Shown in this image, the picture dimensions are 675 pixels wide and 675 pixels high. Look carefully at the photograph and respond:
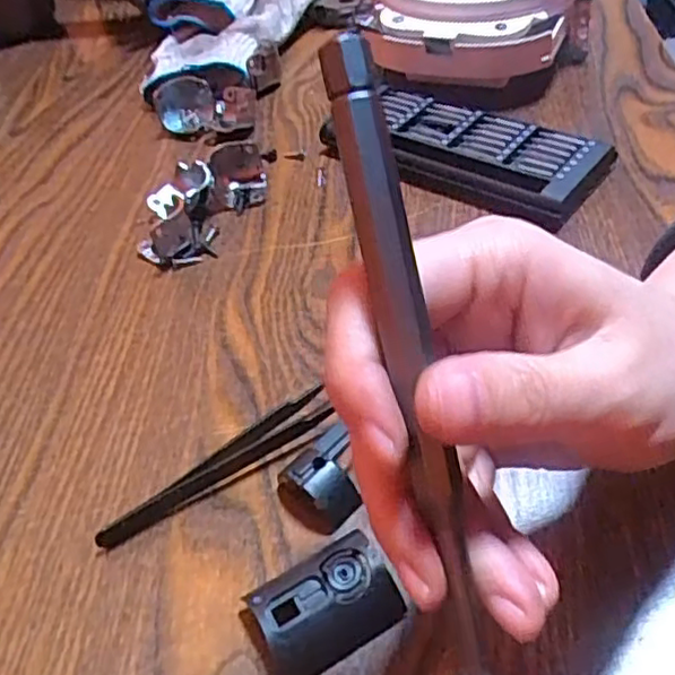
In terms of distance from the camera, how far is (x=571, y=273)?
16.1 cm

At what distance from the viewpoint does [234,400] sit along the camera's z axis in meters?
0.31

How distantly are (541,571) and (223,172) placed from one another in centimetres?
31.2

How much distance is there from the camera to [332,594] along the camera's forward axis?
230mm

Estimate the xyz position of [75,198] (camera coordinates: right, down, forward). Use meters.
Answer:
(-0.155, -0.083, 0.431)

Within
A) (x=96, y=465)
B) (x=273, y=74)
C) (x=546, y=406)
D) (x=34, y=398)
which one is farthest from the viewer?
(x=273, y=74)

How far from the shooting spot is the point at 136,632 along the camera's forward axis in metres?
0.24

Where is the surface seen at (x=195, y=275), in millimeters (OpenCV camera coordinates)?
(-72, -32, 368)

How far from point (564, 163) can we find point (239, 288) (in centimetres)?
17.8

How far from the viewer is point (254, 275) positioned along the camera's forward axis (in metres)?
0.36

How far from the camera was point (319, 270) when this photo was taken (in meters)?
0.36

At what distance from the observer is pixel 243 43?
0.49 meters

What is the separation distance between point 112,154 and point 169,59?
10.7 cm

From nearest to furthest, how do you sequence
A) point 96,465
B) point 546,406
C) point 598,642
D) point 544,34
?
point 546,406 < point 598,642 < point 96,465 < point 544,34

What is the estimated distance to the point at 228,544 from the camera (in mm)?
262

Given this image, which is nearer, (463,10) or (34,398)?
(34,398)

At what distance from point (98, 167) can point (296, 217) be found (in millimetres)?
146

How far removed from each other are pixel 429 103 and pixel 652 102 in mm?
133

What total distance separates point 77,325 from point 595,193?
0.27m

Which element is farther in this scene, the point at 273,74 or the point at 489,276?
the point at 273,74

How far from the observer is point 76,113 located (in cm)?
50.1

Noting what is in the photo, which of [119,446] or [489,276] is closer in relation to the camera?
[489,276]

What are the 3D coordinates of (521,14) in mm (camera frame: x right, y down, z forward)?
(110, -192, 415)
